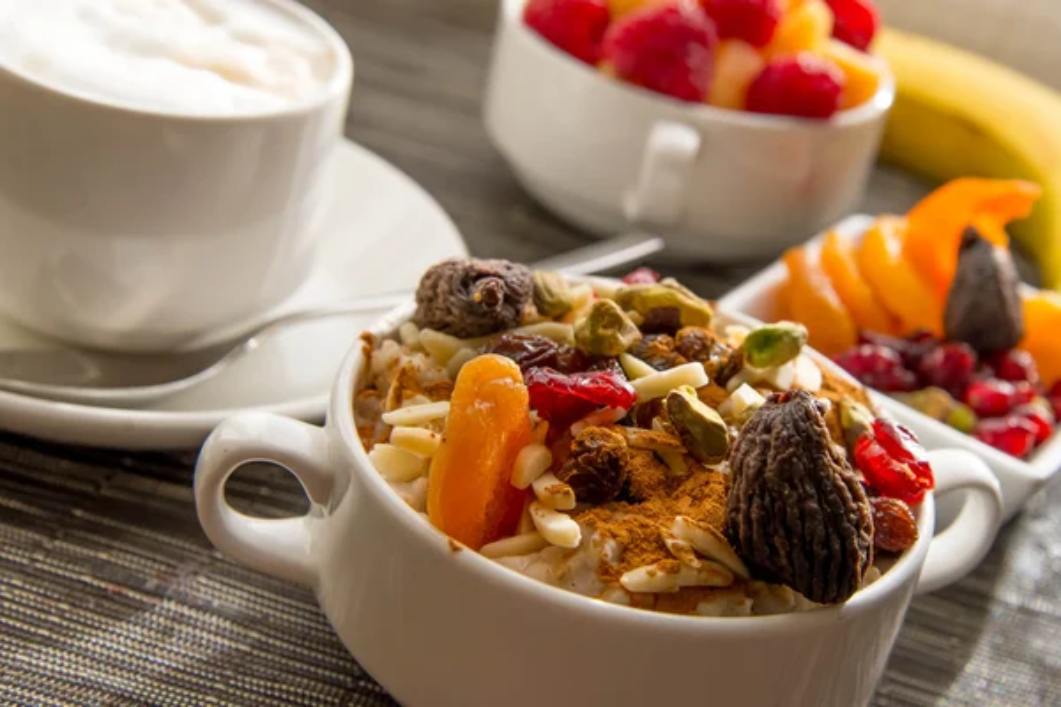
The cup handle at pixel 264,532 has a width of 24 millimetres.
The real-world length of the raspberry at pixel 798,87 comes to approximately 25 millimetres.
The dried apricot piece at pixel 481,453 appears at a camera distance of 322 millimetres.
